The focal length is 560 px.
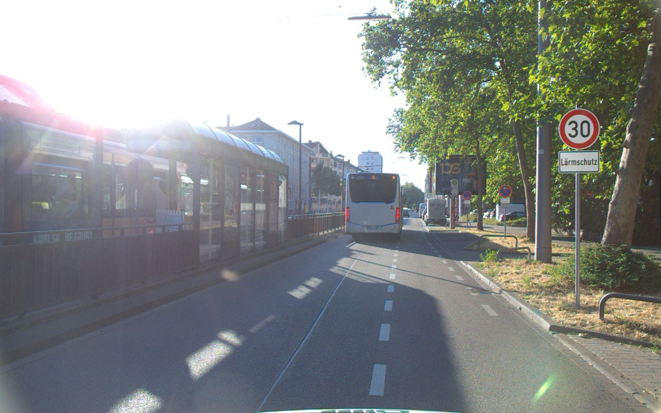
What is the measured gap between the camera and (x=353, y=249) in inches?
814

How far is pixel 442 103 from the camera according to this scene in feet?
89.1

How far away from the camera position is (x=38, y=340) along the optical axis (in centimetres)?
559

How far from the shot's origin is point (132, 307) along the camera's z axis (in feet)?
24.8

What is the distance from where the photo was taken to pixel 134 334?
651cm

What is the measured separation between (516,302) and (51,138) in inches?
358

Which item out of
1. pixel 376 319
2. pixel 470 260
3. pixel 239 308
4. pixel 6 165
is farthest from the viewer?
pixel 470 260

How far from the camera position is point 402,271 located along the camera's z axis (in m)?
13.9

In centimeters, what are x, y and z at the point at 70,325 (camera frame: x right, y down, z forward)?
(-297, 131, 621)

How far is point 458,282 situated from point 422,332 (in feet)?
16.6

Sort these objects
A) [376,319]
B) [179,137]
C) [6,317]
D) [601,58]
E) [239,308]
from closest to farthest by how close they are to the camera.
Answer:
[6,317]
[376,319]
[239,308]
[601,58]
[179,137]

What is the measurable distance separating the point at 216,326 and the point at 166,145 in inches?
218

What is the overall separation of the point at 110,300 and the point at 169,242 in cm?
232

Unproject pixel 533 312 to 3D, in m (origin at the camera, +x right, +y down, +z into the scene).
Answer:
(2.96, 1.57, 8.34)

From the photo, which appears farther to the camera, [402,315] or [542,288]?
[542,288]

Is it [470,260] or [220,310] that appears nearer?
[220,310]

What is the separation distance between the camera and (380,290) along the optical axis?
10.5 metres

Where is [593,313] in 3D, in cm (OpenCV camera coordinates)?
(362, 148, 780)

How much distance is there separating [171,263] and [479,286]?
19.8 feet

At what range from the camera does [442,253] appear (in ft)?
63.7

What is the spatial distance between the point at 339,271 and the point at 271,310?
5.29 metres

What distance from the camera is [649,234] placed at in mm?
26571

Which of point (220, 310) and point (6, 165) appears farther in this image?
point (6, 165)
